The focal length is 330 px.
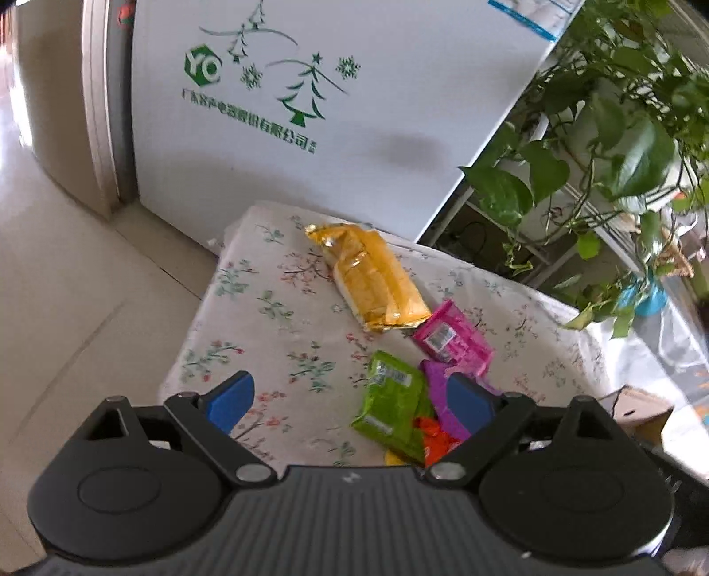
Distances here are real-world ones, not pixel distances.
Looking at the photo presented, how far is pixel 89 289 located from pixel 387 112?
58.8 centimetres

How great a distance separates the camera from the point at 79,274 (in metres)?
0.486

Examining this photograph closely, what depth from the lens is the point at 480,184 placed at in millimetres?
261

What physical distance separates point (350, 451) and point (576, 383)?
0.337m

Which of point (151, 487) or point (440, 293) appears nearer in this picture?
point (151, 487)

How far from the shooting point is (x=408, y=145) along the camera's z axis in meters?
0.302

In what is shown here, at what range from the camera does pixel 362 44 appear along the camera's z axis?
0.785 feet

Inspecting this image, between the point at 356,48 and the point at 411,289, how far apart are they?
0.773 ft

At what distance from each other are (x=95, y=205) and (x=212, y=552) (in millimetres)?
753

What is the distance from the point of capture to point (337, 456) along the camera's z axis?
224mm

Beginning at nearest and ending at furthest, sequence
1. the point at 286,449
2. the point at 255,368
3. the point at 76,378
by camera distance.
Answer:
the point at 286,449, the point at 255,368, the point at 76,378

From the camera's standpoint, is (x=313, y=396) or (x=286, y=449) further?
(x=313, y=396)

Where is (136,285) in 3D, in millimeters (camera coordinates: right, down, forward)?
(-401, -23, 525)

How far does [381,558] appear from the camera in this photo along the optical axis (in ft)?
0.127

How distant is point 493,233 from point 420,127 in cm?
56.3

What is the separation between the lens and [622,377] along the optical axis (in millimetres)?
518

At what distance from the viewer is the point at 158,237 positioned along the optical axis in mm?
587

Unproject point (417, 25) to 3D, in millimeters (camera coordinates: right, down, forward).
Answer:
(58, -234, 209)

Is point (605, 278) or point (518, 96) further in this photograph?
point (605, 278)

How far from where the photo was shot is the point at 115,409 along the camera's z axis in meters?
0.074

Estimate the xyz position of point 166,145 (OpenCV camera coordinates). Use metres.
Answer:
(-0.294, -0.243, 0.429)

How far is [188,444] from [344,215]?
1.160 ft

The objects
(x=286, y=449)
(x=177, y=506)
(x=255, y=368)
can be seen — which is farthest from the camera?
(x=255, y=368)
